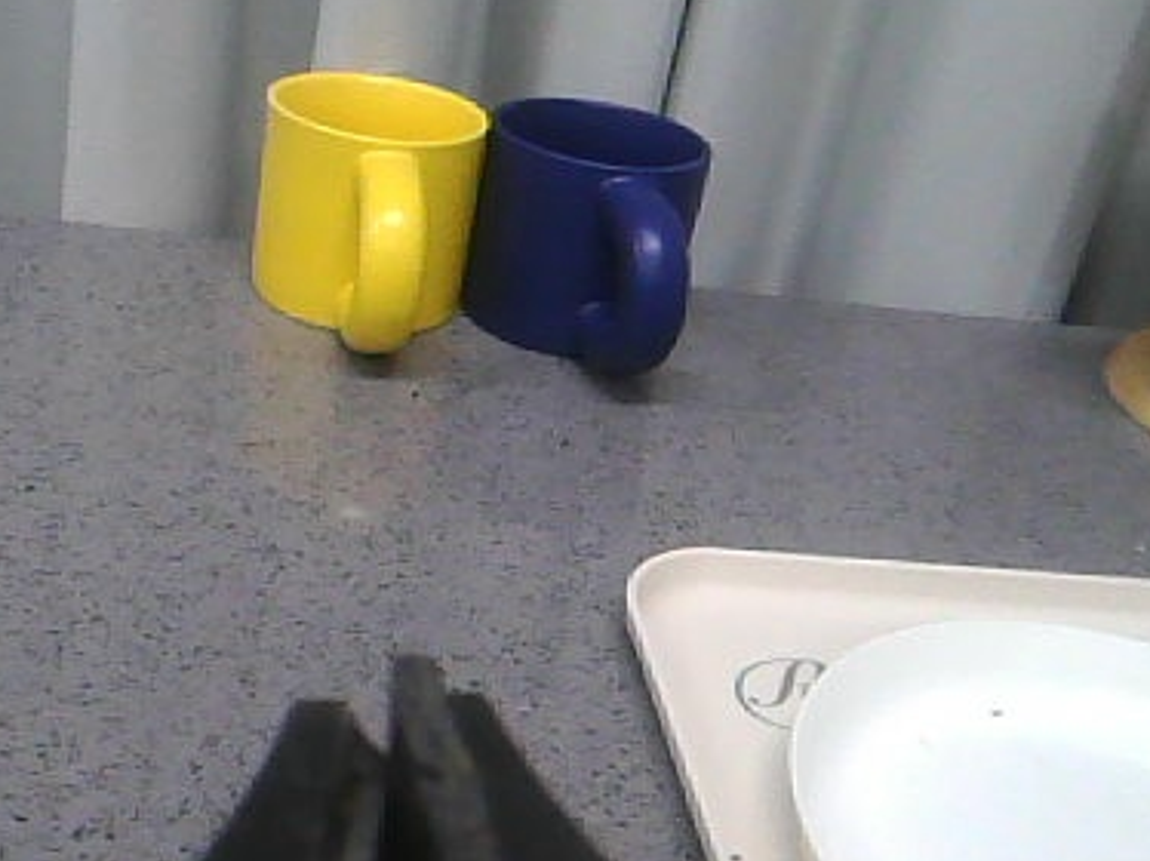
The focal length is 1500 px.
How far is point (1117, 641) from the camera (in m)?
0.432
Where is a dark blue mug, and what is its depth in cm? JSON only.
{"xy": [579, 269], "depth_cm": 58.2}
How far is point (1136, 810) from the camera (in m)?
0.395
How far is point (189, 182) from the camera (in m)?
0.663
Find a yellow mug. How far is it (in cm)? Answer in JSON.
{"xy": [367, 155], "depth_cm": 55.9}
